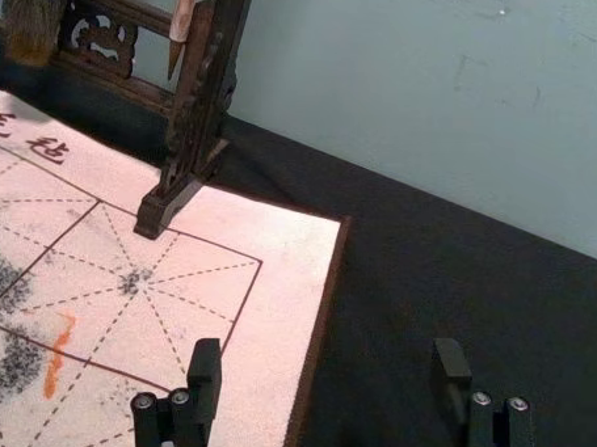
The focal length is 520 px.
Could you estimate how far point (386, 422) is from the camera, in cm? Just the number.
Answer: 24.4
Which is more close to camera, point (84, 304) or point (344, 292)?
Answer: point (84, 304)
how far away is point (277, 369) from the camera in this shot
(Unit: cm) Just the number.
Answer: 24.7
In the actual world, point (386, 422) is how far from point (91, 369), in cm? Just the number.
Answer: 13.4
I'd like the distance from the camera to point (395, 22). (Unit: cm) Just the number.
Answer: 37.0
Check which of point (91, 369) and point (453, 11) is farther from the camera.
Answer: point (453, 11)
